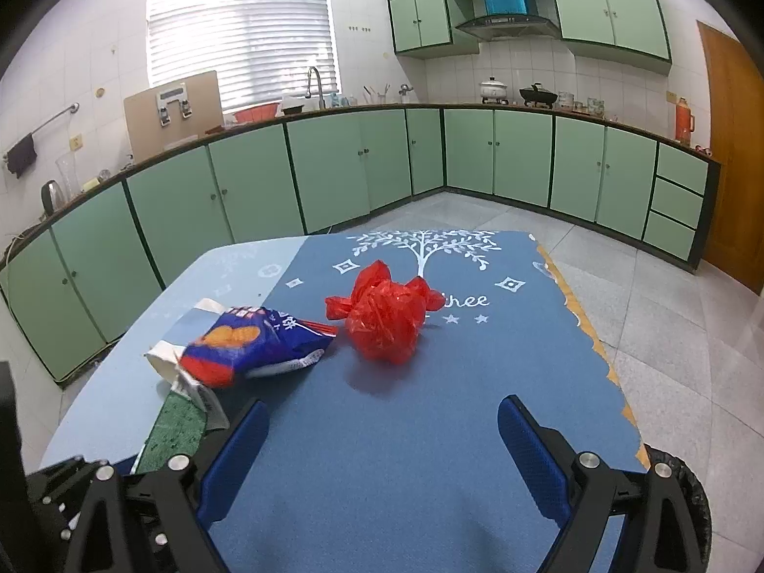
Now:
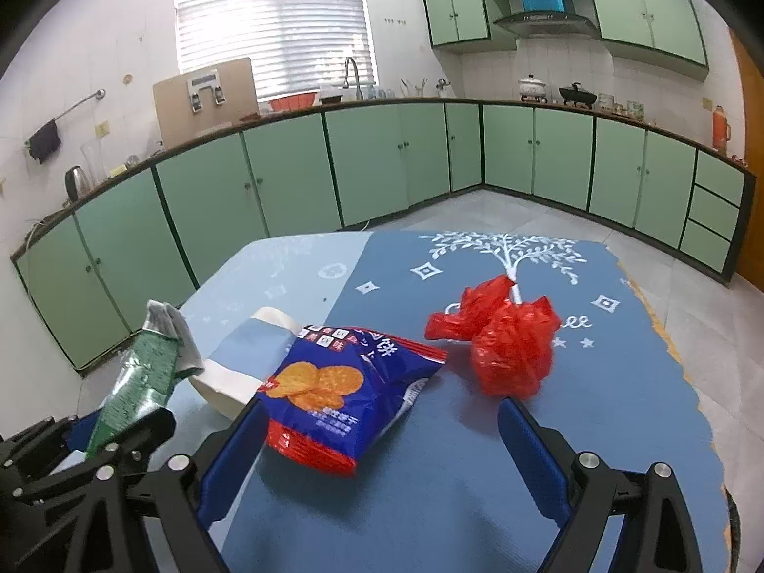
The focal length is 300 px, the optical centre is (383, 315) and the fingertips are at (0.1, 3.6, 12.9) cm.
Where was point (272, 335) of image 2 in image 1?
[206, 318]
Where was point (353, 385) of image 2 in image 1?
[253, 335]
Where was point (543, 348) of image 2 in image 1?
[399, 315]
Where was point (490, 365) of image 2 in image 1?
[356, 331]
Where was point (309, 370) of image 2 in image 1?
[227, 330]
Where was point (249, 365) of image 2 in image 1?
[187, 340]
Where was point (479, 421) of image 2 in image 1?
[366, 382]
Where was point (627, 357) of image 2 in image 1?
[524, 330]
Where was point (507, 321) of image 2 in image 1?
[371, 294]
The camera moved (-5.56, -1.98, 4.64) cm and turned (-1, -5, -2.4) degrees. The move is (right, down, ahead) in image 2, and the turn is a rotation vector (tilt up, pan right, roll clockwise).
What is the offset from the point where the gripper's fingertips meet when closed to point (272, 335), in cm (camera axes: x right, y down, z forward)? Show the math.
Match in image 1: (206, 318)
Lens distortion: too large to triangulate
Depth by eye ≈ 18.6 cm
Right of the camera ≈ -7.2 cm
Down from the camera ≈ 1.3 cm
Offset = (right, down, depth) - fingertips = (-7.2, 1.3, 18.6) - (0.1, 3.6, 12.9) = (-7.3, -2.3, 5.7) cm
Is that point where the fingertips would close? no
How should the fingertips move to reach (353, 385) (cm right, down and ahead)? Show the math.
Match in image 1: (253, 335)
Lens distortion: too large to triangulate
Depth by eye ≈ 14.6 cm
Right of the camera = (x - centre x) · depth / focal length = (353 - 383) · 14.6 / 300 = -1.5 cm
Down from the camera = (y - centre y) · depth / focal length = (385 - 315) · 14.6 / 300 = 3.4 cm
Offset = (right, down, depth) - fingertips = (-1.5, 3.4, 14.6) - (0.1, 3.6, 12.9) = (-1.6, -0.2, 1.7) cm
Is that point where the fingertips would close? no
